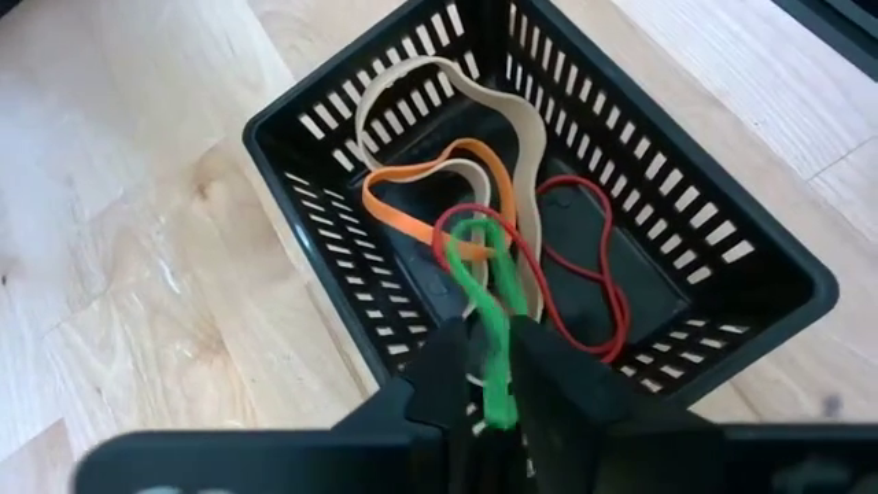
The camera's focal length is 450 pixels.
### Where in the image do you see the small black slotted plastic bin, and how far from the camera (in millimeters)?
768,268, 116 mm

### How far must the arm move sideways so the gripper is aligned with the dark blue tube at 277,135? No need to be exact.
I can't find the dark blue tube in this picture.

